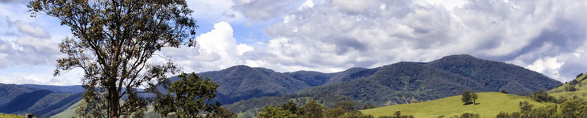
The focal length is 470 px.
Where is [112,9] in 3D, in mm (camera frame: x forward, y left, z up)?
(25881, 9753, 2708)

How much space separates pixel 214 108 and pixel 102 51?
27609 mm

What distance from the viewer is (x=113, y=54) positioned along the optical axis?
25.8 meters

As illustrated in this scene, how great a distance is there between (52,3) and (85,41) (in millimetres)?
2595

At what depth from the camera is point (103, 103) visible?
26.4 meters

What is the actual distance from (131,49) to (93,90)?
117 inches

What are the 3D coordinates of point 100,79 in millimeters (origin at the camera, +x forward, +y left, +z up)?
(25574, 10177, -1034)

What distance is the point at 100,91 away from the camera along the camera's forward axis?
2620cm

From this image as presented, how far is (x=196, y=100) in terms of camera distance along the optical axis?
51580mm

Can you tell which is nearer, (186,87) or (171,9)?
(171,9)

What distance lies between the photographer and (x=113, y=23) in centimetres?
2561

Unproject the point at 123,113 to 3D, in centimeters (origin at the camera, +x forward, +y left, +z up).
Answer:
(2660, 937, -293)

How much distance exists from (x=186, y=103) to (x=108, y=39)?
24.7 m

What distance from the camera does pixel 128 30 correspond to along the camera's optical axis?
25906 mm

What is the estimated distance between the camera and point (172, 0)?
27.6m

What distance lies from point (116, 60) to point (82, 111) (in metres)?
3.09

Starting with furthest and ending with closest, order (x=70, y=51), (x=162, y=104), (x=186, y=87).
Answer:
1. (x=186, y=87)
2. (x=162, y=104)
3. (x=70, y=51)

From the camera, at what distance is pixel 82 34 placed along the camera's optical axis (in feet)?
83.2

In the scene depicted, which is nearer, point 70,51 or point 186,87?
point 70,51

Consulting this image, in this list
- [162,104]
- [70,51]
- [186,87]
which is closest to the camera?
[70,51]

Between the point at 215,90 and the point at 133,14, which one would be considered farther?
the point at 215,90

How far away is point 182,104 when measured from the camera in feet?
163

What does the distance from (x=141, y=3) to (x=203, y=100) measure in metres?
27.6
